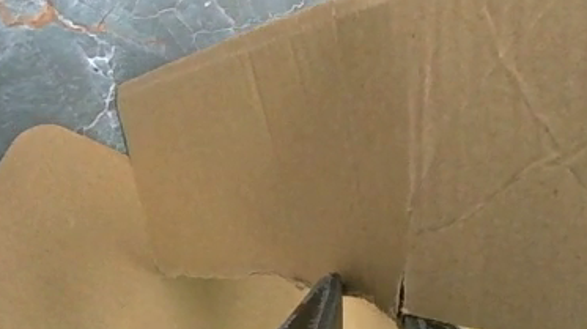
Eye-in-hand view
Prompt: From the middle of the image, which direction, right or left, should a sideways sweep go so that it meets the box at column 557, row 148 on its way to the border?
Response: right

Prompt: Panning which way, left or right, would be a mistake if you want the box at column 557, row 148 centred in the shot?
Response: left

